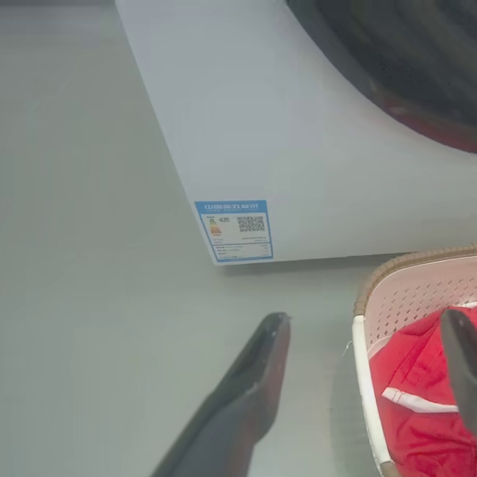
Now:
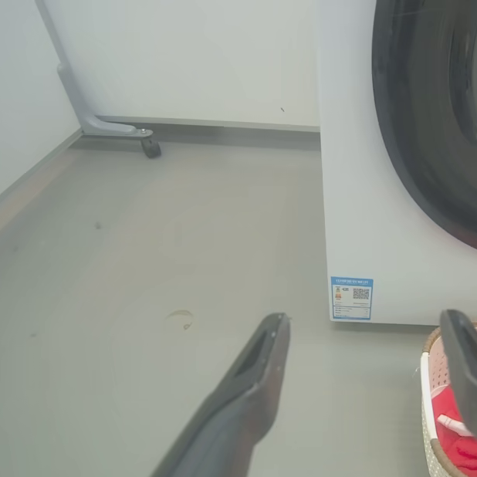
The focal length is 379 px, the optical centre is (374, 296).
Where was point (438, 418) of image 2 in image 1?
[383, 393]
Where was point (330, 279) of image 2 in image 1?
[195, 207]
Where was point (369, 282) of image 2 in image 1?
[260, 206]
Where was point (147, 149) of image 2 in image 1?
out of view
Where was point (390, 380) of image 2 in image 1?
[311, 340]
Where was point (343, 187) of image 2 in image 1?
[164, 22]
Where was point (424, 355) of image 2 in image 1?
[359, 319]
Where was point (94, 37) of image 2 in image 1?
out of view
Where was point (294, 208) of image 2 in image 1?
[143, 94]
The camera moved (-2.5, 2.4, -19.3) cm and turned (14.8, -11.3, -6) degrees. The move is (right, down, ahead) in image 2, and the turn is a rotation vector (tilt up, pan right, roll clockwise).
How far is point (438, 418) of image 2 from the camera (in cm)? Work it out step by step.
Match in image 1: (383, 393)
Lens distortion: small
Without the rotation = (383, 393) rotated by (-14.8, 11.3, 6) degrees = (447, 516)
Parallax in y = 516 - 418 = 98 px
Pixels from centre = 516 - 296 = 220 px
Depth = (focal length * move down - pixels from centre * move ahead) / parallax = (379 * 2.4 - 220 * (-19.3)) / 98 = (909.6 - (-4246)) / 98 = 5155.6 / 98 = 52.6 cm
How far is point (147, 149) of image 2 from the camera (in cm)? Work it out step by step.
Match in image 1: out of view, so can't triangulate
Depth by eye: about 107.0 cm
